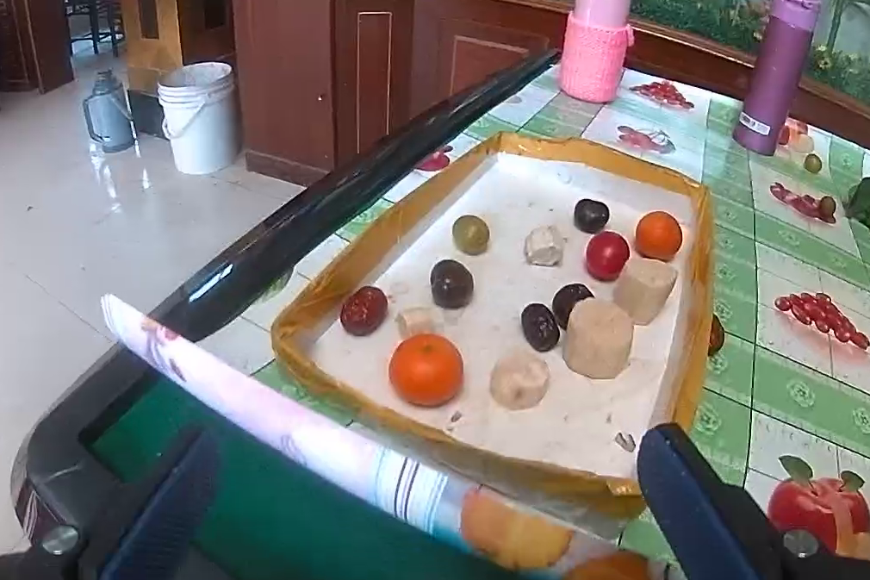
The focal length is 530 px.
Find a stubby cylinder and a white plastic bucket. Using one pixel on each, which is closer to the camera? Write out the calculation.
Stubby cylinder: pixel (599, 339), depth ≈ 26.2 cm
White plastic bucket: pixel (200, 116), depth ≈ 172.9 cm
Comparison: 26.2 < 172.9
Answer: stubby cylinder
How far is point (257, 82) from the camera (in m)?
1.649
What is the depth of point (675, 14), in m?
1.195
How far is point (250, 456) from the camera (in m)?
0.223
